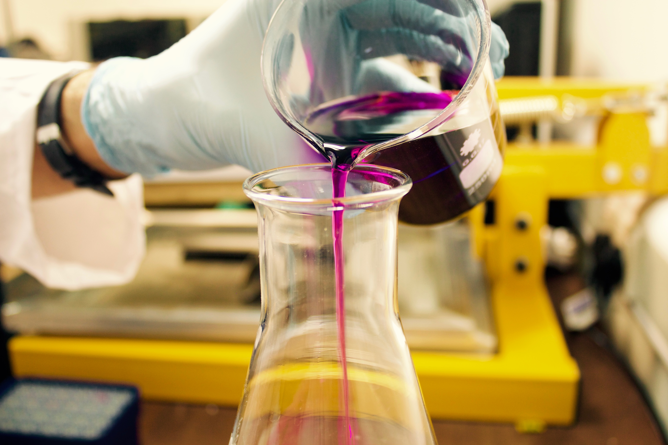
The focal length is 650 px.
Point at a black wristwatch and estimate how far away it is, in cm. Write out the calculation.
Pixel: (59, 145)
Endpoints: (45, 93), (82, 186)
Apparent size = √((82 − 45)² + (186 − 93)²) = 100 px
Actual size ≈ 5.0 cm
Distance = focal length × actual size ÷ apparent size = 650 × 5.0 ÷ 100 = 32.5 cm
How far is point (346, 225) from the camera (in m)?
0.212
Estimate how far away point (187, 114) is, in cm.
30.4
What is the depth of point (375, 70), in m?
0.306
